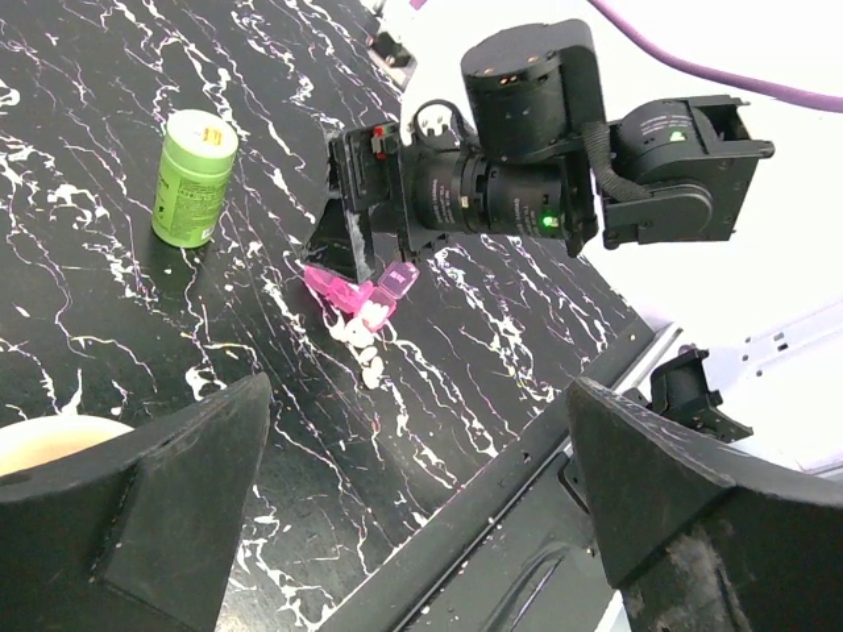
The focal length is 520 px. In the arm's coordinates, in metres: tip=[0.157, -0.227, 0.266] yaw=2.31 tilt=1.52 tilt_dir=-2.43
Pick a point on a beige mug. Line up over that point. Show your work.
Beige mug: pixel (33, 441)
Where the gripper would land: (229, 562)
Gap right in the picture ≈ -0.107 m
Gap up in the picture ≈ 0.008 m
Picture right, in the arm's axes = (cos(yaw), sin(yaw)) = (cos(2.31), sin(2.31)) = (-0.674, 0.739)
Picture up, in the arm's axes = (-sin(yaw), cos(yaw)) = (-0.739, -0.674)
Move = gap right × picture right + gap up × picture up = -0.107 × (-0.674, 0.739) + 0.008 × (-0.739, -0.674) = (0.066, -0.084) m
New position = tip + move = (0.157, -0.227) + (0.066, -0.084) = (0.223, -0.311) m
Length of the move = √(0.066² + (-0.084)²) = 0.107 m
Lined up to begin with (within 0.02 m)? 0.107 ≥ 0.02, so no
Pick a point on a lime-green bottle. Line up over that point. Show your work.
Lime-green bottle: pixel (200, 144)
Where the gripper would land: (229, 562)
Gap right in the picture ≈ -0.101 m
Gap up in the picture ≈ 0.247 m
Picture right, in the arm's axes = (cos(yaw), sin(yaw)) = (cos(2.31), sin(2.31)) = (-0.674, 0.739)
Picture up, in the arm's axes = (-sin(yaw), cos(yaw)) = (-0.739, -0.674)
Move = gap right × picture right + gap up × picture up = -0.101 × (-0.674, 0.739) + 0.247 × (-0.739, -0.674) = (-0.114, -0.241) m
New position = tip + move = (0.157, -0.227) + (-0.114, -0.241) = (0.043, -0.468) m
Length of the move = √((-0.114)² + (-0.241)²) = 0.267 m
Lined up to begin with (within 0.02 m)? 0.267 ≥ 0.02, so no
